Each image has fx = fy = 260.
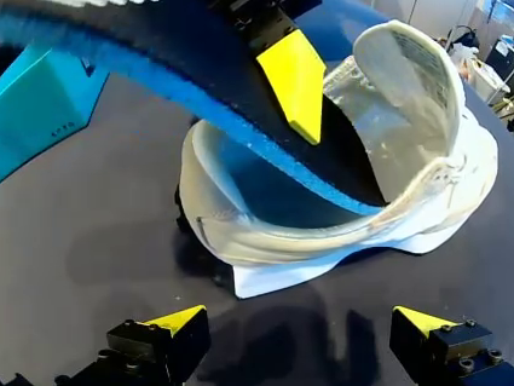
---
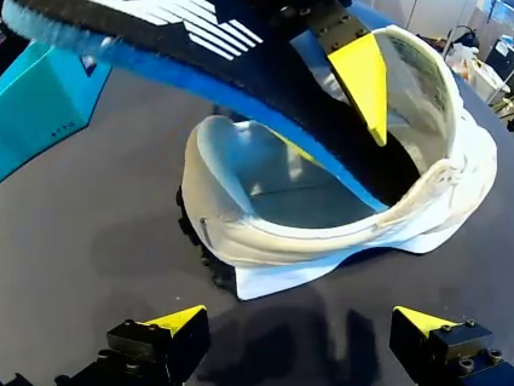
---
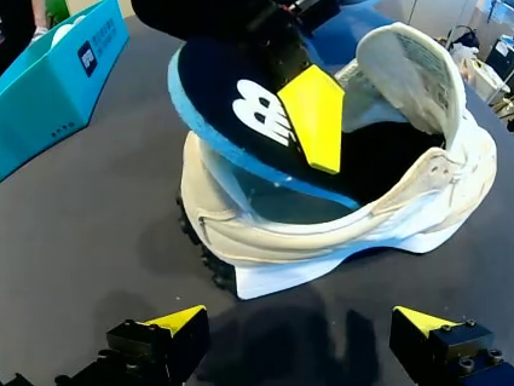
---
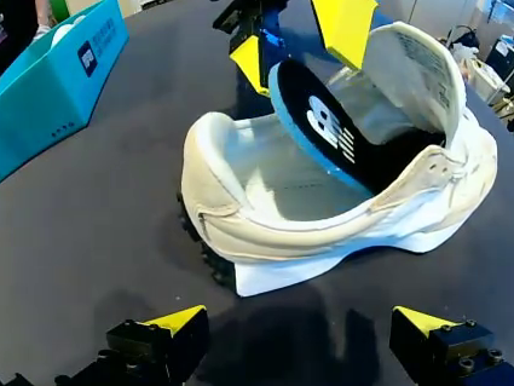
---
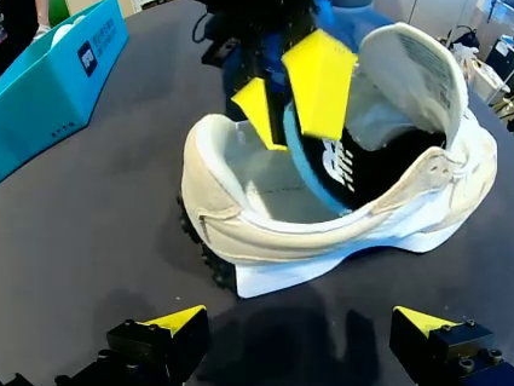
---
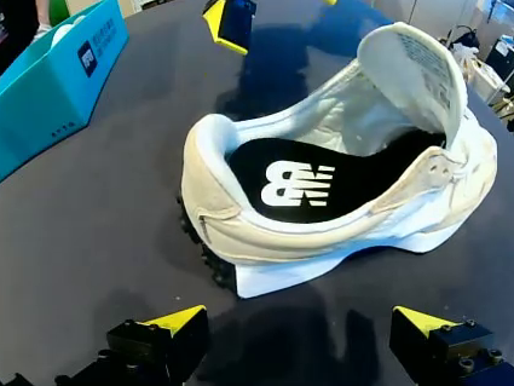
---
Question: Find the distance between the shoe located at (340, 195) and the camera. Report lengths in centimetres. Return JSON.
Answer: {"estimate_cm": 15.3}

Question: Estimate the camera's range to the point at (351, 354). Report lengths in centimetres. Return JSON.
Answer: {"estimate_cm": 14.9}

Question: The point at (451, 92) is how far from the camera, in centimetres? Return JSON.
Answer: {"estimate_cm": 8.1}

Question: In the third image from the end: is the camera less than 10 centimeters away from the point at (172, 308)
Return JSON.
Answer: {"estimate": false}

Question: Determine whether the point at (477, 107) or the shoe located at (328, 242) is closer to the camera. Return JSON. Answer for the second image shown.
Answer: {"estimate": "shoe located at (328, 242)"}

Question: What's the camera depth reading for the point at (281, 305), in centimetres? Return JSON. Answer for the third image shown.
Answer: {"estimate_cm": 17.5}

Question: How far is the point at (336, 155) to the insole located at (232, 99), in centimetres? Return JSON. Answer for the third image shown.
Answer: {"estimate_cm": 4.4}

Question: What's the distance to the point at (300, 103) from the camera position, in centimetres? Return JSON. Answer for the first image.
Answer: {"estimate_cm": 8.1}

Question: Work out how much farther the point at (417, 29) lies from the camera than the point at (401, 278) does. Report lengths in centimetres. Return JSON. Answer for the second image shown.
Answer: {"estimate_cm": 160.9}

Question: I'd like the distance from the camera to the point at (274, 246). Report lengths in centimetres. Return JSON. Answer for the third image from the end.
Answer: {"estimate_cm": 11.9}

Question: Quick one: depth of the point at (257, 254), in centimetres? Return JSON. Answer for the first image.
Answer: {"estimate_cm": 12.5}

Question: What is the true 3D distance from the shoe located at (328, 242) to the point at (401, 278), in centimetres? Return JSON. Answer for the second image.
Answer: {"estimate_cm": 11.2}

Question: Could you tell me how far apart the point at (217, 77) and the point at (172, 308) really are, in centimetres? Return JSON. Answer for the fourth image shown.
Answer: {"estimate_cm": 29.5}

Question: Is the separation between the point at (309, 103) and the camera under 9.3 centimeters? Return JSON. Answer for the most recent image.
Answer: {"estimate": false}

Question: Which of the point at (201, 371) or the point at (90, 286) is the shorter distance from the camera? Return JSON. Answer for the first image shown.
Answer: {"estimate": "point at (201, 371)"}

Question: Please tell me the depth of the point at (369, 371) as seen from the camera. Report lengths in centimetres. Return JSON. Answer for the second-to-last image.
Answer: {"estimate_cm": 14.0}

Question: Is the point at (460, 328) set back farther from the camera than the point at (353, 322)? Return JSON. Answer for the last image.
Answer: {"estimate": false}

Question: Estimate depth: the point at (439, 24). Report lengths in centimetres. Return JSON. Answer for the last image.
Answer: {"estimate_cm": 166.9}

